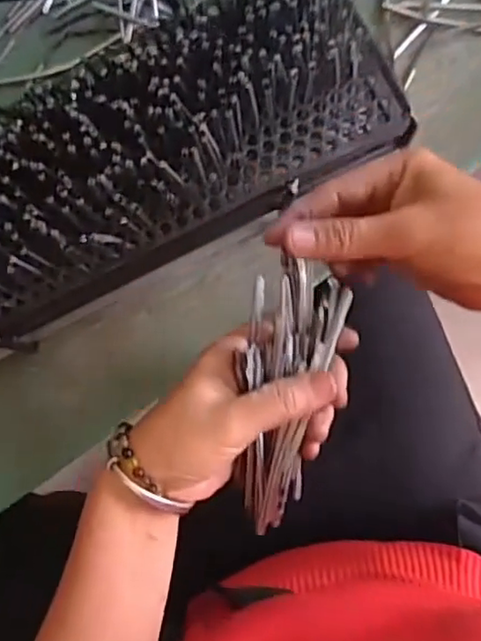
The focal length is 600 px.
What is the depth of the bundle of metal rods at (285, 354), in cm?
32.9
